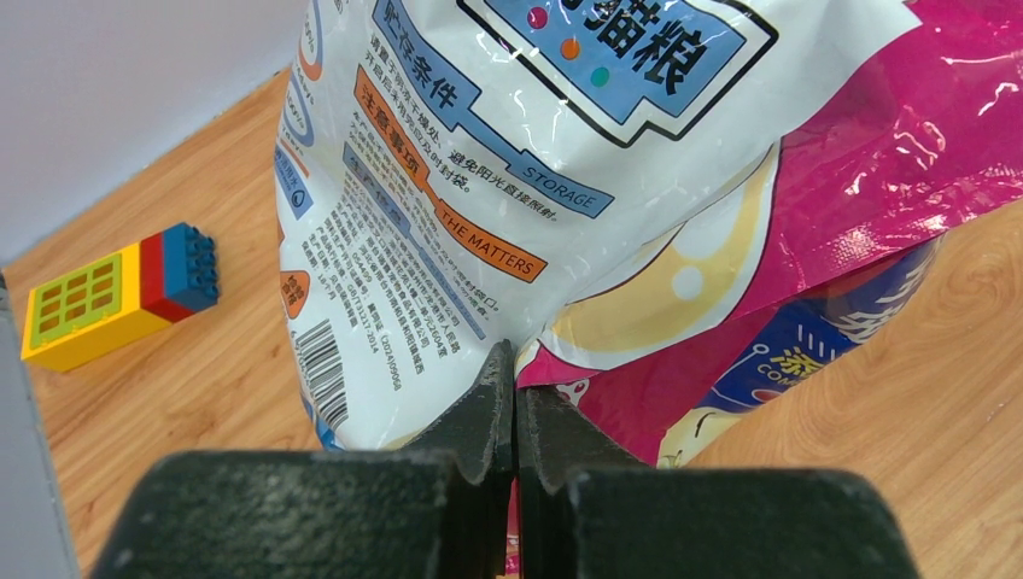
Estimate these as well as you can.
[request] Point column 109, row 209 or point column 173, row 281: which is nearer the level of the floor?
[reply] Point column 109, row 209 is lower.
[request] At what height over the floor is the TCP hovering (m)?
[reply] I'd estimate 0.173 m.
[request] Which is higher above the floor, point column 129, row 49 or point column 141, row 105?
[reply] Point column 129, row 49 is higher.
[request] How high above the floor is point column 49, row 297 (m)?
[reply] It's 0.031 m up.
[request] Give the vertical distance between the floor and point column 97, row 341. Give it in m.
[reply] It's 0.018 m up.
